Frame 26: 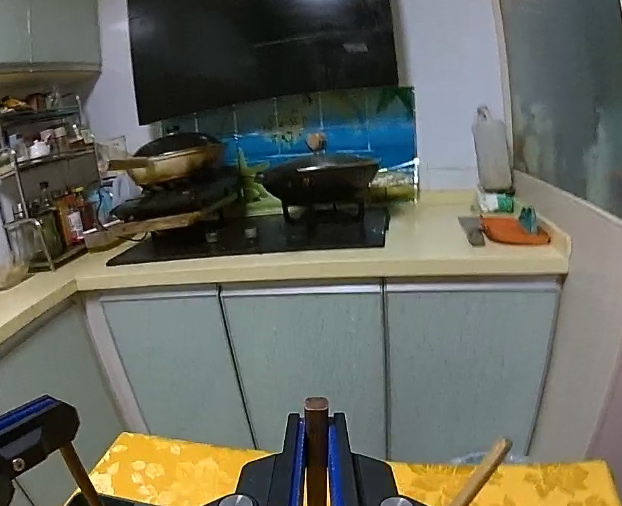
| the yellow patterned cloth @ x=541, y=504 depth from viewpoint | 32.5 cm |
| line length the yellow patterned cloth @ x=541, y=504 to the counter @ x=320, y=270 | 61.3 cm |
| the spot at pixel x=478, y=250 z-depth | 81.5 cm |
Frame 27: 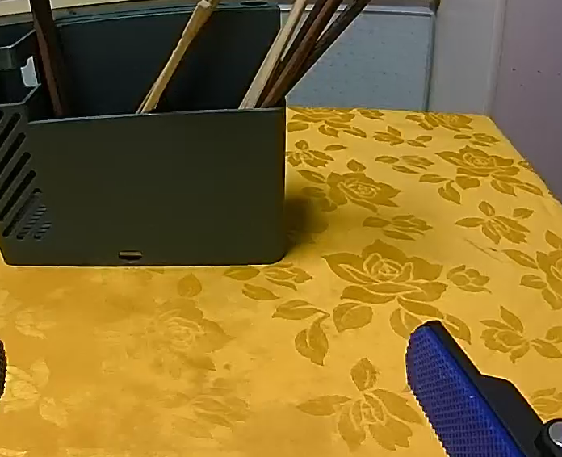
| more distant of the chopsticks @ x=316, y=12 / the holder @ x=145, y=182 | The holder |
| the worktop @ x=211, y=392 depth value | 25.5 cm |
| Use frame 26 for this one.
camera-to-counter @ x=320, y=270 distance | 85.0 cm |
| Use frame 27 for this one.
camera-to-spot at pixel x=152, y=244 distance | 32.8 cm |
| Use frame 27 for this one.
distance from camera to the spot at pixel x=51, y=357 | 26.5 cm |
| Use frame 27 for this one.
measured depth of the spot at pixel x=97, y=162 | 28.7 cm |
